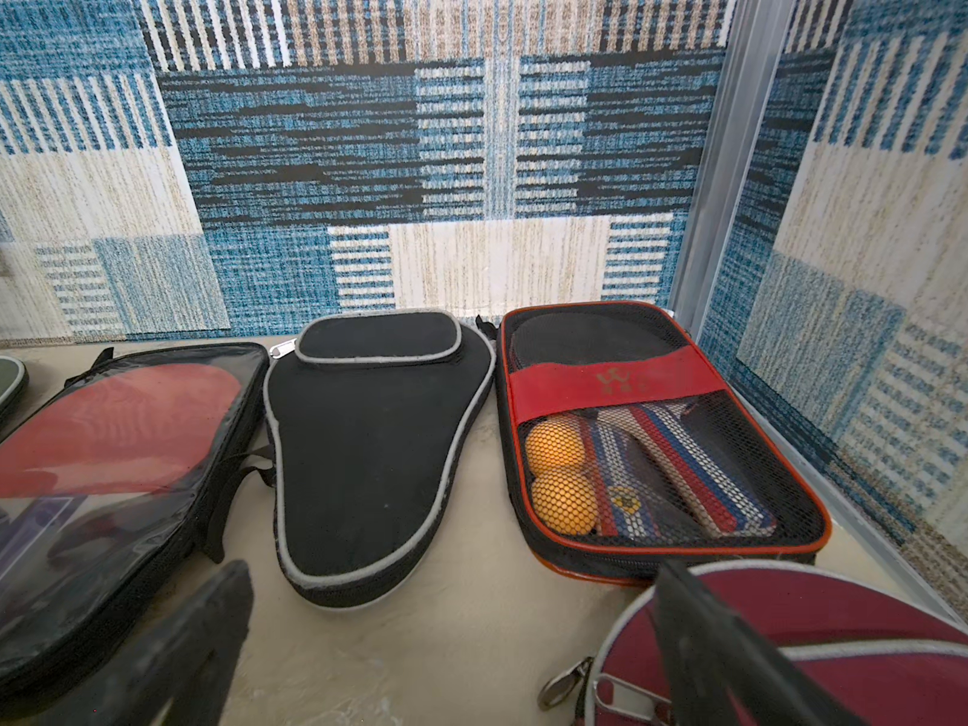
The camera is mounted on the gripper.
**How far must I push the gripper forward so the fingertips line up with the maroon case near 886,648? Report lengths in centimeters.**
3.3

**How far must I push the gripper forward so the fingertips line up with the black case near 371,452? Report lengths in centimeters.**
15.5

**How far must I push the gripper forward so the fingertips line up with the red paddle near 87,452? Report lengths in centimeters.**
16.8

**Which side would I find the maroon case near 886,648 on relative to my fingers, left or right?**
right

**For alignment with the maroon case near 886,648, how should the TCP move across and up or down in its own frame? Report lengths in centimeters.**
16.6 to the right, 7.6 down

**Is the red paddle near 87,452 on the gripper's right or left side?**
left

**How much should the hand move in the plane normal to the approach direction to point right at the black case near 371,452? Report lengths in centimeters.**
5.7 to the left, 8.6 down

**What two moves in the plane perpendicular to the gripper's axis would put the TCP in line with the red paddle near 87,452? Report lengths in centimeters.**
26.4 to the left, 9.7 down

